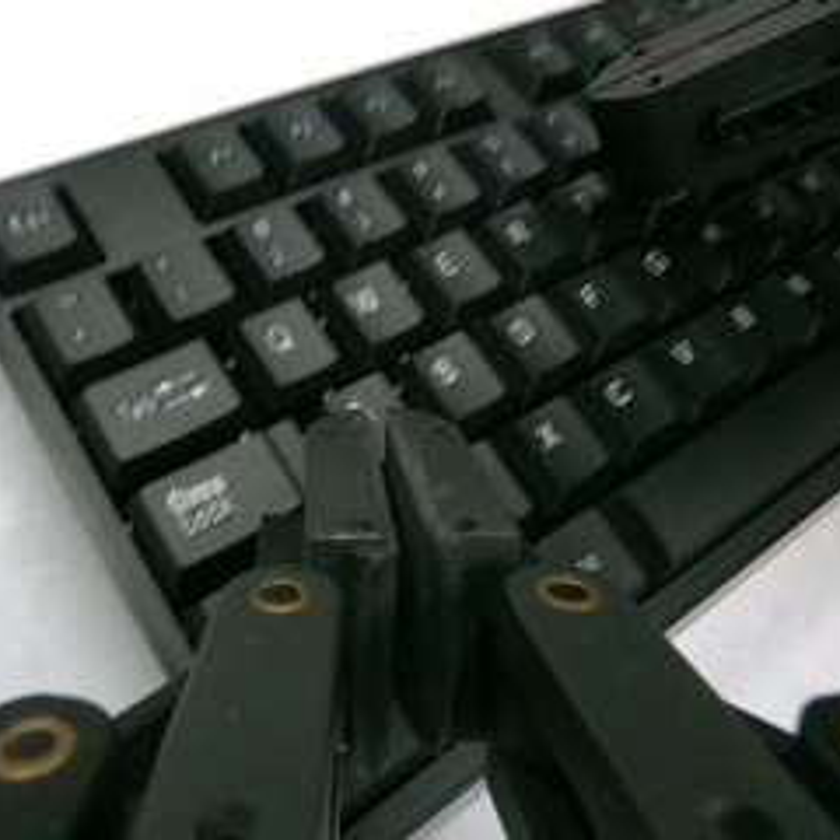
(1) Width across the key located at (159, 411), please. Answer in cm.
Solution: 1.8 cm
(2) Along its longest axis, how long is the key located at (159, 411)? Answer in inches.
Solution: 1.0 in
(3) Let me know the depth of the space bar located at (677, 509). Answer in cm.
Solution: 13.2 cm
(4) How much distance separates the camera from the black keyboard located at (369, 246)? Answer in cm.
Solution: 14.3 cm
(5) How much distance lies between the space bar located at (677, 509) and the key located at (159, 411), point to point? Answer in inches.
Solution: 3.6 in
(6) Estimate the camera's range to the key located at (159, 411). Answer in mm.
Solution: 121 mm
